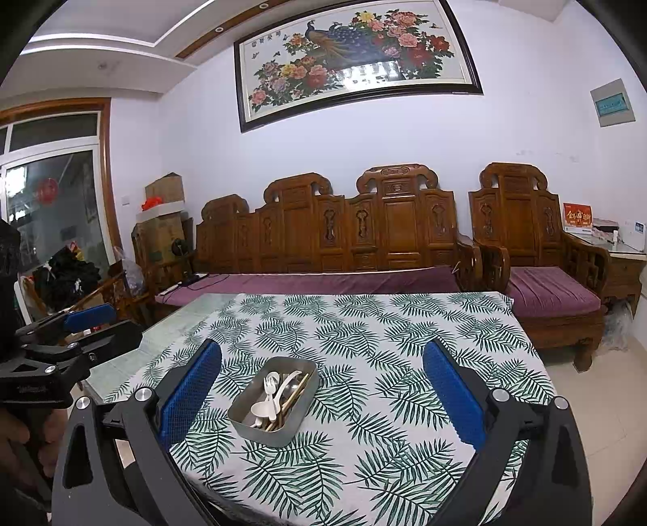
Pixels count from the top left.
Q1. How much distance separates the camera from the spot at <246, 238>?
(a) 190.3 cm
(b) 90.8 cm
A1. (a) 190.3 cm

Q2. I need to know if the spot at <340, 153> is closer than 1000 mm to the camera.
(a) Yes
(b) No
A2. (b) No

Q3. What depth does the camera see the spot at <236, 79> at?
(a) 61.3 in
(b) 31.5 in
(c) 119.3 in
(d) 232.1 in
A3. (a) 61.3 in

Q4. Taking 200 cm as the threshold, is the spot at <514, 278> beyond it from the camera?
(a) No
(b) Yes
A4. (a) No

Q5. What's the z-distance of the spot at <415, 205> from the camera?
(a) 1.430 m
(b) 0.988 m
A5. (a) 1.430 m

